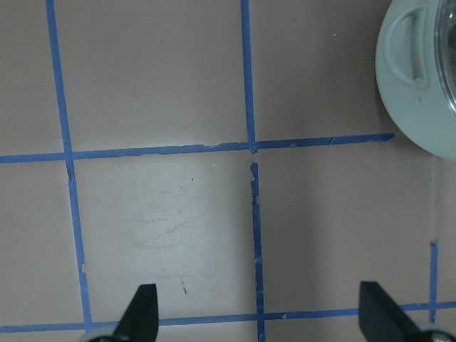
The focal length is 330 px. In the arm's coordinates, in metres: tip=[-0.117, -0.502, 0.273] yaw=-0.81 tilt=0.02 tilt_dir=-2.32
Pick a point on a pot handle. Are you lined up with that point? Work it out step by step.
Pot handle: pixel (404, 39)
Spot straight below the gripper: (239, 189)
Offset right in the picture ≈ 0.169 m
Offset up in the picture ≈ 0.170 m
Picture right, in the arm's axes = (cos(yaw), sin(yaw)) = (cos(-0.81), sin(-0.81)) = (0.689, -0.724)
Picture up, in the arm's axes = (-sin(yaw), cos(yaw)) = (0.724, 0.689)
Move = offset right × picture right + offset up × picture up = 0.169 × (0.689, -0.724) + 0.170 × (0.724, 0.689) = (0.240, -0.005) m
Target = tip + move = (-0.117, -0.502) + (0.240, -0.005) = (0.123, -0.507) m
Distance to move = √(0.240² + (-0.005)²) = 0.240 m
Lined up (within 0.02 m)? 0.240 ≥ 0.02, so no
